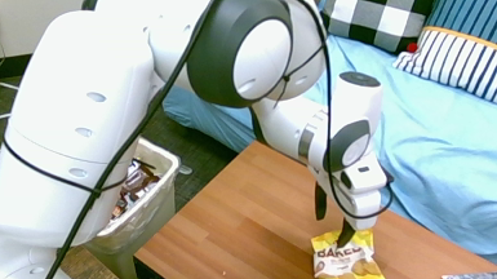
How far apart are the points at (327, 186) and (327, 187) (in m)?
0.003
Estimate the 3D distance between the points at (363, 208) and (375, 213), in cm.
2.9
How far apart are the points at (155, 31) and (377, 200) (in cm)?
56.3
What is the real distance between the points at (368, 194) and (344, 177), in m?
0.049
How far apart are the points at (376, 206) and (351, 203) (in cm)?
4.2
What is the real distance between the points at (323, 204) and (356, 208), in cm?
16.9
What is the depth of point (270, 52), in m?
0.417
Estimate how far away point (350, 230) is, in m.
0.945
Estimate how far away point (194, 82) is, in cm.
43.4
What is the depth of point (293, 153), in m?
0.809
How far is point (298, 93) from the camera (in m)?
0.607
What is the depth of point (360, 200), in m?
0.853
